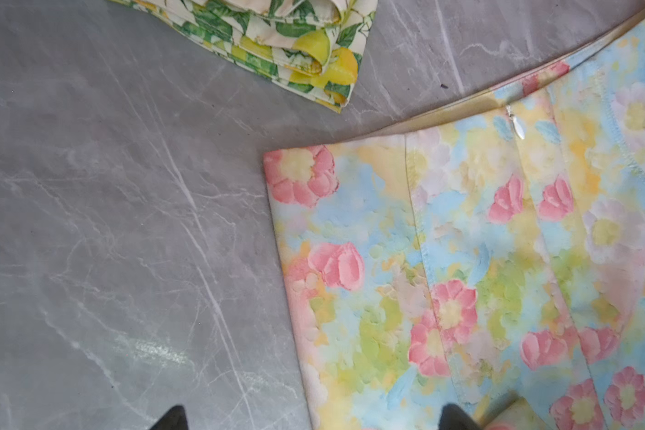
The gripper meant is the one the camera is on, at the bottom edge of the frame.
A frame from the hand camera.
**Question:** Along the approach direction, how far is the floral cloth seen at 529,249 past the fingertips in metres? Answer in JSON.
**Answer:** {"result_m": 0.146}

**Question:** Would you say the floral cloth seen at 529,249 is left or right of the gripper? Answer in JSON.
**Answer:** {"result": "right"}

